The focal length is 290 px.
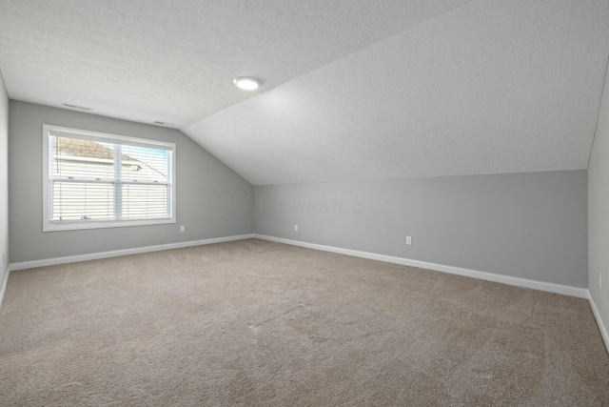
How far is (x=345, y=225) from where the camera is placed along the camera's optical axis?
16.7ft

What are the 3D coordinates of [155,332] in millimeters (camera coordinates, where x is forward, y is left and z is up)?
(2242, 1148, -990)

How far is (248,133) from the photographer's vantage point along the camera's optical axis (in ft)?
15.5

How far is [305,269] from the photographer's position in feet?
13.4

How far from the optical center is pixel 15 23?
2182mm

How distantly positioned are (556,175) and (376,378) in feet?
9.95

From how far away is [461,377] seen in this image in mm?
1667

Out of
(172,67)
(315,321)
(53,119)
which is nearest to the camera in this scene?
(315,321)

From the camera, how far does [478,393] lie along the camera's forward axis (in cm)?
154

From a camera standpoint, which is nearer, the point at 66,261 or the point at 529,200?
the point at 529,200

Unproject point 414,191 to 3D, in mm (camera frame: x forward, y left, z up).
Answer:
(4211, -1591, 179)

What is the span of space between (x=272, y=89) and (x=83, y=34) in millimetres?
1780

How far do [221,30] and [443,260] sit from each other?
12.1 feet

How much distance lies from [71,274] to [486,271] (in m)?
5.22

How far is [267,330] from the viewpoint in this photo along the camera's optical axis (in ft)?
7.43

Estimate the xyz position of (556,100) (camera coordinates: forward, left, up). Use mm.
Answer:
(2354, -2036, 832)

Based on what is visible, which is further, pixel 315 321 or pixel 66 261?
pixel 66 261

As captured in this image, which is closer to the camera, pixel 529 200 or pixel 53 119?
pixel 529 200

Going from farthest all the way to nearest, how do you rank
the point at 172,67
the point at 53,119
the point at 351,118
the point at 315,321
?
the point at 53,119 > the point at 351,118 > the point at 172,67 > the point at 315,321

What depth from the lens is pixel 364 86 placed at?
291cm

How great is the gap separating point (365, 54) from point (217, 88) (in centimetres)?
181

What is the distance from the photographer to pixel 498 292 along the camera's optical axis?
309 cm

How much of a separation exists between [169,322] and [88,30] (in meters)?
2.41
